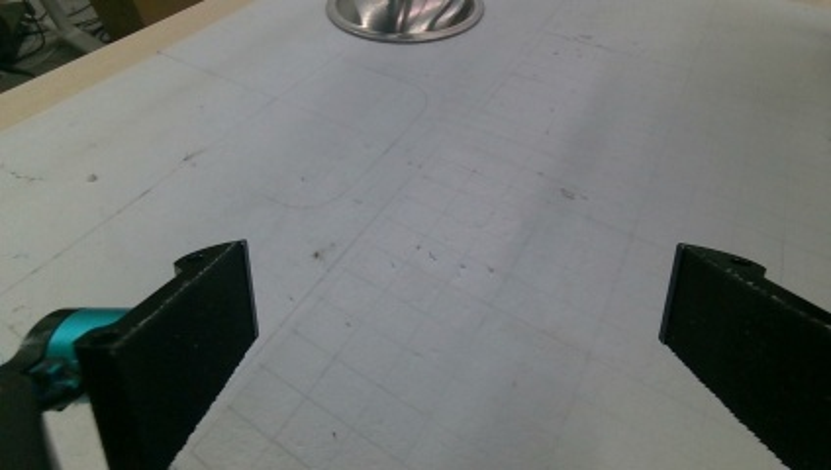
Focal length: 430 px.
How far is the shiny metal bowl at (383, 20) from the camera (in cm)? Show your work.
Physical size ≈ 13.3 cm
Edges: (332, 21), (479, 21)
Size in the image = 479 − 332 = 147 px
Distance = focal length × physical size ÷ size in the image = 430 × 13.3 ÷ 147 = 38.9 cm
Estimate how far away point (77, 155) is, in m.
0.268
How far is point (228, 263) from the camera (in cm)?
8.9
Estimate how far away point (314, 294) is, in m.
0.207
